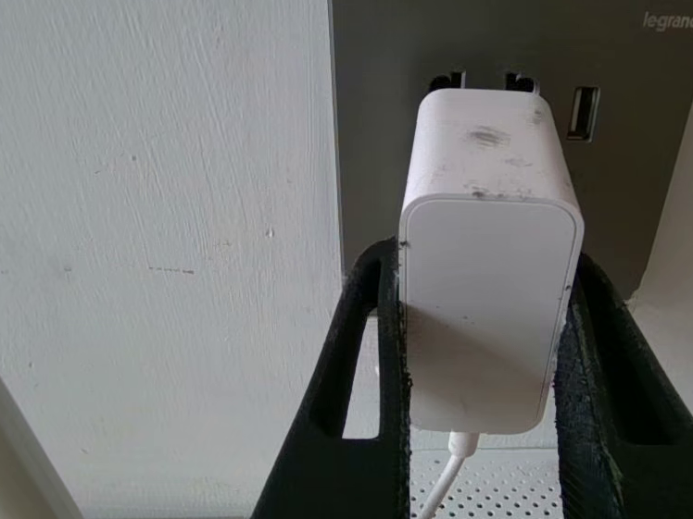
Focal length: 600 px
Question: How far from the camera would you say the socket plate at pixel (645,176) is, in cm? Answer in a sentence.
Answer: Measured from the camera, the socket plate at pixel (645,176) is 15.1 centimeters away.

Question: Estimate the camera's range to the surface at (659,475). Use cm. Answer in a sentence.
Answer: From the viewpoint of this photo, the surface at (659,475) is 6.8 centimeters away.

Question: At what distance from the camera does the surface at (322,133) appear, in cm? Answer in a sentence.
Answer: From the viewpoint of this photo, the surface at (322,133) is 16.2 centimeters away.

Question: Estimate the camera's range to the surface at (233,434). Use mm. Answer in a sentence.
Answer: From the viewpoint of this photo, the surface at (233,434) is 225 millimeters away.

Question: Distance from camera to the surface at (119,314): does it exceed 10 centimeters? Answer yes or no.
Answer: yes

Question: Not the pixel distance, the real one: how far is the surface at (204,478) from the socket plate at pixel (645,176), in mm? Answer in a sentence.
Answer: The surface at (204,478) and the socket plate at pixel (645,176) sit about 194 millimeters from each other.

